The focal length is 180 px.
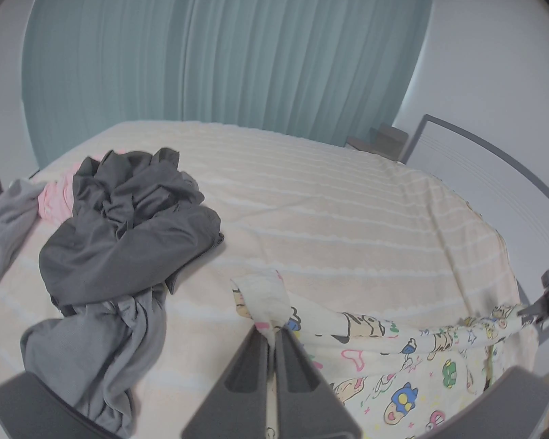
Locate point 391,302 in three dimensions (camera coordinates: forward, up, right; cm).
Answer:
(22.6, -12.5, 18.2)

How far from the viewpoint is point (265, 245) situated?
0.280 m

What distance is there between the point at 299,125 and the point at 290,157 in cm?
79.3

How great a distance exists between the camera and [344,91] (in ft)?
3.685

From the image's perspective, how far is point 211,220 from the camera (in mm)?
222

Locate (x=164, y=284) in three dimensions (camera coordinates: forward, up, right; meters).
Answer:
(0.186, -0.078, -0.136)

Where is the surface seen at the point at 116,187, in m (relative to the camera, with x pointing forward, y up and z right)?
(0.196, 0.049, -0.223)

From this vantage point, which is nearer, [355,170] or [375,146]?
[355,170]

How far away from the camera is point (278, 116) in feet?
3.932

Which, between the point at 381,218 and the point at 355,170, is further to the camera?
the point at 355,170

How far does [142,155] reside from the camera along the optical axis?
26.6 centimetres

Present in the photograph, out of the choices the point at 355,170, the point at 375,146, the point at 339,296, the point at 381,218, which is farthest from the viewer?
the point at 375,146

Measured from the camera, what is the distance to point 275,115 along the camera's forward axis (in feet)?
3.912

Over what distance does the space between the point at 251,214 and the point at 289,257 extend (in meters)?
0.117

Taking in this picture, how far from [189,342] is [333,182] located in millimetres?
550

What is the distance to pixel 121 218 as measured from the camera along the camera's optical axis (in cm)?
17.3

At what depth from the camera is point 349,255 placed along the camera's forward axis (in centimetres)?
29.8

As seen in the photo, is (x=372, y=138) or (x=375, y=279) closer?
(x=375, y=279)

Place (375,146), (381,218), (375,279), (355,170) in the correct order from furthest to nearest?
(375,146) > (355,170) > (381,218) > (375,279)

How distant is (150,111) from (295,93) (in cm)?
102.7

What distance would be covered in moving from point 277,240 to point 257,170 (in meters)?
0.276

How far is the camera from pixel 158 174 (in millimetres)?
250

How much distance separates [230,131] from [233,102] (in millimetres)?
461
